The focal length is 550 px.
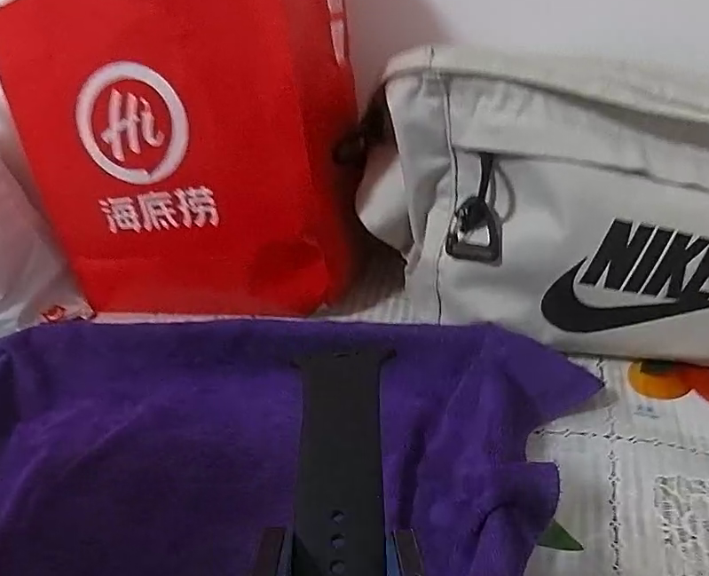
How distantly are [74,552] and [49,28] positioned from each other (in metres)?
0.326

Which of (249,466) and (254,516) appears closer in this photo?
(254,516)

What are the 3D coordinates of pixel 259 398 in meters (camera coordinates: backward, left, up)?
(-0.316, 0.056, -0.065)

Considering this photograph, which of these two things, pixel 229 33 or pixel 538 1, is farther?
pixel 538 1

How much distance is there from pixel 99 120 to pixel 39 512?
0.822ft

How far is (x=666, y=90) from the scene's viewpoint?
0.278m

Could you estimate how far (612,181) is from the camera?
27.6 centimetres

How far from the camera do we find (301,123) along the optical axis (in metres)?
0.312

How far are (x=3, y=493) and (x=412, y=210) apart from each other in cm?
31.0

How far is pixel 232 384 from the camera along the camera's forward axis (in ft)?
1.072

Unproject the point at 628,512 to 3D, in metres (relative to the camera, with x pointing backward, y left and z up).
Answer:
(-0.232, -0.139, -0.105)

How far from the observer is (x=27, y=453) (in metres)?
0.293

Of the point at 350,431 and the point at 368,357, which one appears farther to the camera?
the point at 368,357

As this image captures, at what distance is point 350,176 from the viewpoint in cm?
38.8

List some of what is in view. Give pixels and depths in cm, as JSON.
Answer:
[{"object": "purple towel", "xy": [149, 469], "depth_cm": 27.7}, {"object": "grey Nike bag", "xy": [637, 202], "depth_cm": 27.4}, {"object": "black perforated watch strap", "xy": [340, 442], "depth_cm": 13.2}]

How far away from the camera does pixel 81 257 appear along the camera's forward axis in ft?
1.336

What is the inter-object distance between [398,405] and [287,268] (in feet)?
0.412

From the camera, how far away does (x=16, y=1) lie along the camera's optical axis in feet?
0.941
